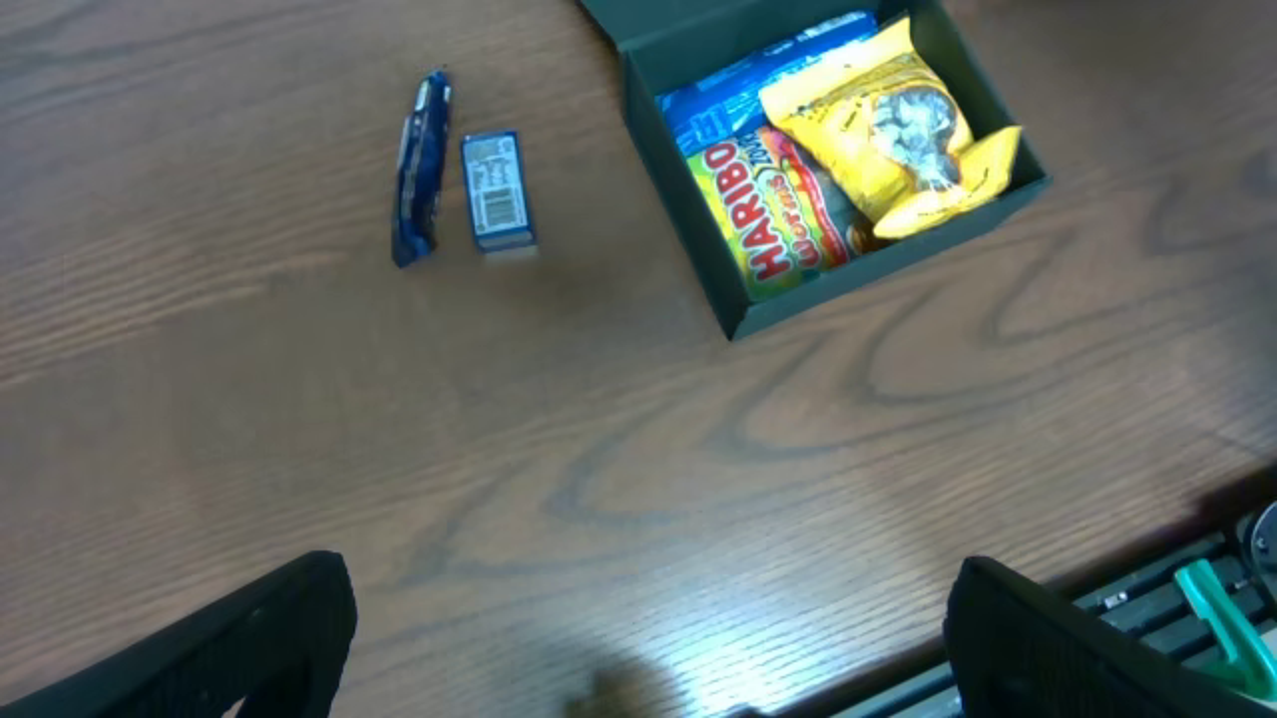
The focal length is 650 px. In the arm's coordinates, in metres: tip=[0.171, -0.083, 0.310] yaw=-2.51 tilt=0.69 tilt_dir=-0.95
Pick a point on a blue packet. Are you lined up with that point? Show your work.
Blue packet: at (711, 110)
Going straight down, the gripper lands at: (637, 531)
Offset right in the image: about 0.047 m
Offset up in the image: about 0.271 m
Image right, in the arm's axes = (cos(yaw), sin(yaw)) = (cos(-2.51), sin(-2.51)) = (-0.807, -0.590)
Image up, in the arm's axes = (-sin(yaw), cos(yaw)) = (0.590, -0.807)
Move = offset right * image right + offset up * image up = 0.047 * (-0.807, -0.590) + 0.271 * (0.590, -0.807) = (0.122, -0.246) m
Goal = tip + move = (0.171, -0.083) + (0.122, -0.246) = (0.293, -0.329) m
Length of the move = sqrt(0.122^2 + (-0.246)^2) = 0.275 m
Lined up (within 0.02 m)? 0.275 >= 0.02, so no
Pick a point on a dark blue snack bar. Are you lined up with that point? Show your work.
Dark blue snack bar: at (424, 142)
Going straight down, the gripper lands at: (637, 531)
Offset right in the image: about -0.147 m
Offset up in the image: about 0.256 m
Image right, in the arm's axes = (cos(yaw), sin(yaw)) = (cos(-2.51), sin(-2.51)) = (-0.807, -0.590)
Image up, in the arm's axes = (-sin(yaw), cos(yaw)) = (0.590, -0.807)
Move = offset right * image right + offset up * image up = -0.147 * (-0.807, -0.590) + 0.256 * (0.590, -0.807) = (0.270, -0.120) m
Goal = tip + move = (0.171, -0.083) + (0.270, -0.120) = (0.441, -0.203) m
Length of the move = sqrt(0.270^2 + (-0.120)^2) = 0.295 m
Lined up (within 0.02 m)? 0.295 >= 0.02, so no
